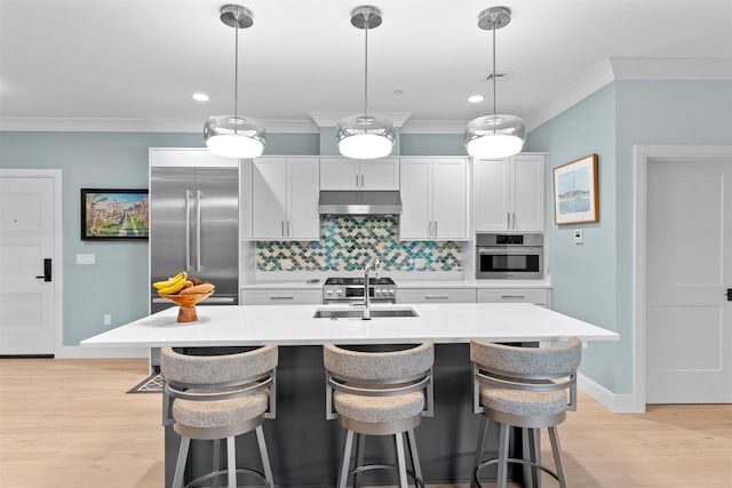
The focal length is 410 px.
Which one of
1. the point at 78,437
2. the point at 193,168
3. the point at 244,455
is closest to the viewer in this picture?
the point at 244,455

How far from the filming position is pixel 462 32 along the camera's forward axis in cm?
263

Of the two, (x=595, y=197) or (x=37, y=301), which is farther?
(x=37, y=301)

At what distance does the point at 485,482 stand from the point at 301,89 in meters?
3.27

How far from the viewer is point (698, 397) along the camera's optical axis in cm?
324

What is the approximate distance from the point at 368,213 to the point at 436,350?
2286 mm

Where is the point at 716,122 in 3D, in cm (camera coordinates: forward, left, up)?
(311, -269, 93)

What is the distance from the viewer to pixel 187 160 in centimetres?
407

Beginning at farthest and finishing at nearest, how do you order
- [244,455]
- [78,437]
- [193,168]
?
[193,168] → [78,437] → [244,455]

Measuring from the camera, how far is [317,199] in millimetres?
4359

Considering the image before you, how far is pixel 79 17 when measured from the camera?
2479 mm

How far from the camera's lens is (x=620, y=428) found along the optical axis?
9.41ft

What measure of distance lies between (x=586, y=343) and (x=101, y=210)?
203 inches

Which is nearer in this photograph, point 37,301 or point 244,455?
point 244,455

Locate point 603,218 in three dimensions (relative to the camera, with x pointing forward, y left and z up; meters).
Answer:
(3.27, -1.91, 0.20)

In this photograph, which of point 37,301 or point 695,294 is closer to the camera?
point 695,294

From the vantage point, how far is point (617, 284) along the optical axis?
3111 mm

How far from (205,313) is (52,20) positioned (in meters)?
2.05

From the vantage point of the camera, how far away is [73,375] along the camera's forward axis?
4.01 m

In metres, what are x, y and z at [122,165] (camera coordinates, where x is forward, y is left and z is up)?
(4.62, 2.77, 0.90)

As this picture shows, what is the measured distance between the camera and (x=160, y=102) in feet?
13.0

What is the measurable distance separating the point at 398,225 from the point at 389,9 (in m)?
2.53

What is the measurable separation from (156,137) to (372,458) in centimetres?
418
